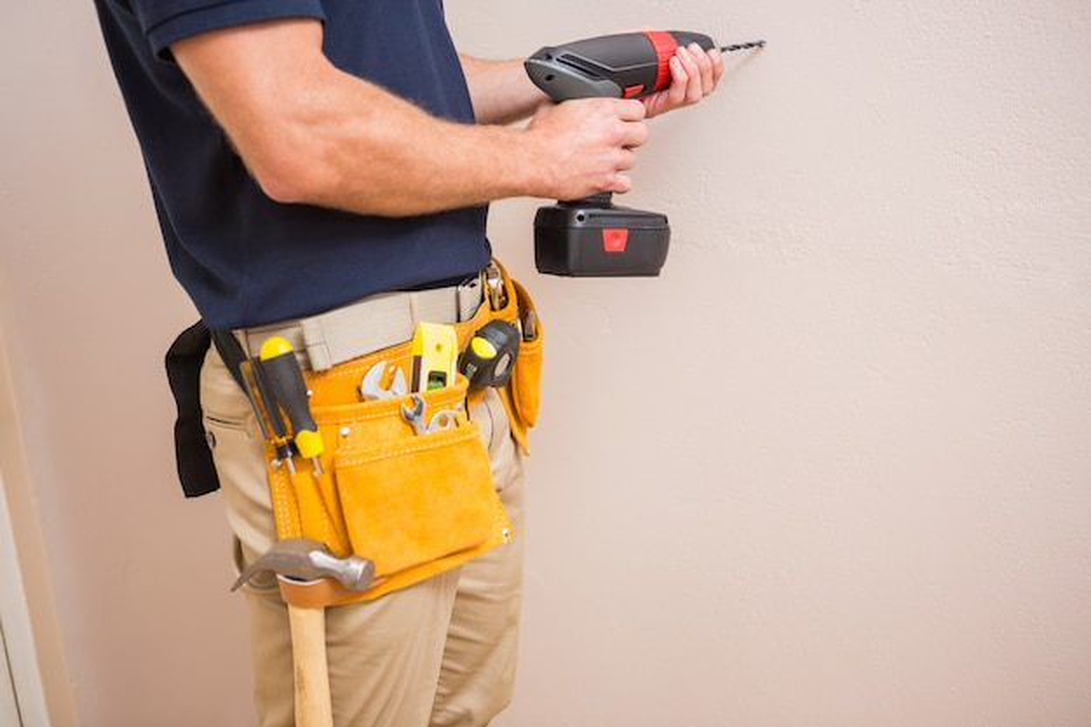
does the black tool pouch @ (190, 403) sit further than 150 centimeters away from the lens
Answer in JSON.
Answer: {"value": false}
Which is further into the scene, the drill battery pack @ (600, 239) or the screwdriver @ (291, 398)? Answer in JSON.
Answer: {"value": "drill battery pack"}
How far away does the cordless drill @ (598, 215) sit from the point where this was shot? Use cm. Answer in JSON.
Answer: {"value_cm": 96.3}
Which of these is closer to the viewer: the yellow leather tool pouch @ (406, 466) or the surface at (1030, 611)? Answer in JSON.
Answer: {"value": "yellow leather tool pouch @ (406, 466)"}
At what distance from the camera does the surface at (774, 419) appear? Use cm. Answer in JSON.
Answer: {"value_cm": 123.2}
